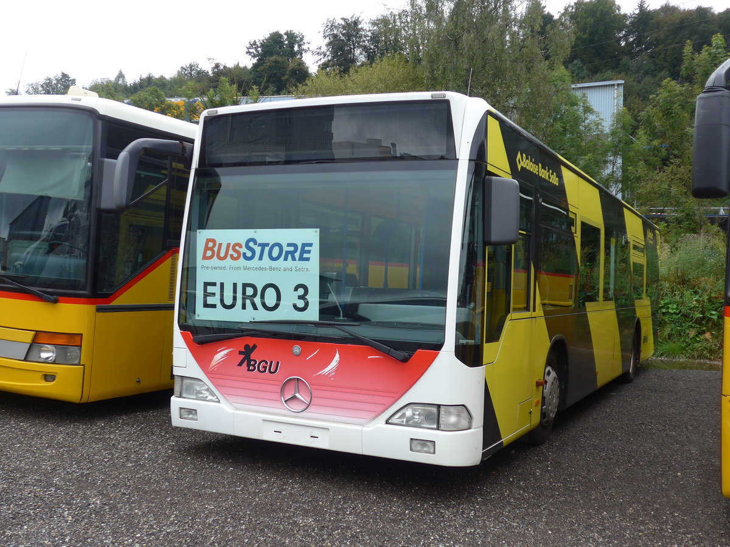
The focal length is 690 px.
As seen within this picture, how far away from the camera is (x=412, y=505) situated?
4.53 meters

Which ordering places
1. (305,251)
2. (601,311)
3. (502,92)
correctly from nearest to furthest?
(305,251) → (601,311) → (502,92)

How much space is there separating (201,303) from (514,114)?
23.8 m

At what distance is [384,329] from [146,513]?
1.85 m

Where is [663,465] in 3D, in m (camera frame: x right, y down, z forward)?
(2.52, 1.63, 5.80)

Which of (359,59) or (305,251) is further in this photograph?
(359,59)

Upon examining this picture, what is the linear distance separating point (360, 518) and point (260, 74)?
51309mm

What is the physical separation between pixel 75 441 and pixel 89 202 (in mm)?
2103

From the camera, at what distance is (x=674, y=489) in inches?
202

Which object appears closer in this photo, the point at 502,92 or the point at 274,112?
the point at 274,112

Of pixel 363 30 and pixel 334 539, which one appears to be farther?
pixel 363 30

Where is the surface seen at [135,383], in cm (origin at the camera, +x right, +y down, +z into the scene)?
(-224, 107, 672)

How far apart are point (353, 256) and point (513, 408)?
1742mm

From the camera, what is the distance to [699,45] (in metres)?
51.3

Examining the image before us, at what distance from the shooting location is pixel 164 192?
23.0ft

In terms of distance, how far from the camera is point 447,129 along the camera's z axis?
455 cm

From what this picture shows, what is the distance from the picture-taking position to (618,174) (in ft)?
89.1

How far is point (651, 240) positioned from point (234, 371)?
378 inches

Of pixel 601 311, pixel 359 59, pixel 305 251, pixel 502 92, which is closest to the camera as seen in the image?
pixel 305 251

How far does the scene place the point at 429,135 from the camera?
15.0 ft

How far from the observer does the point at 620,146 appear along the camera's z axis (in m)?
26.5

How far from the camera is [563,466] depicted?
566 cm

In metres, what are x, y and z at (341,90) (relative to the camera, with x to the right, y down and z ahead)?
(-1.10, -8.64, 32.38)
